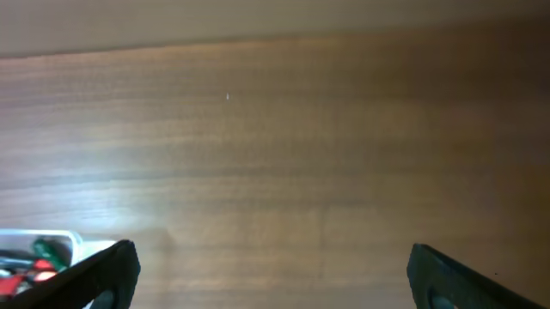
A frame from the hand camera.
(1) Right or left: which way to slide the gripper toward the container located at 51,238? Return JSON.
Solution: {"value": "left"}
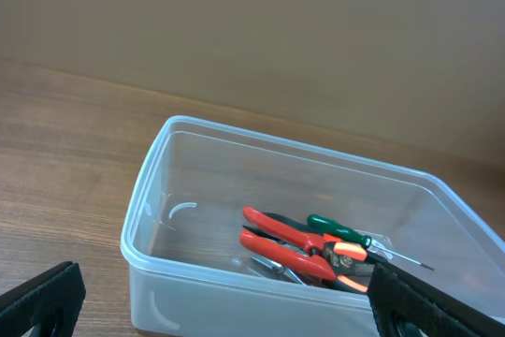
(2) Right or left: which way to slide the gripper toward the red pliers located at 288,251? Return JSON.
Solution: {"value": "right"}
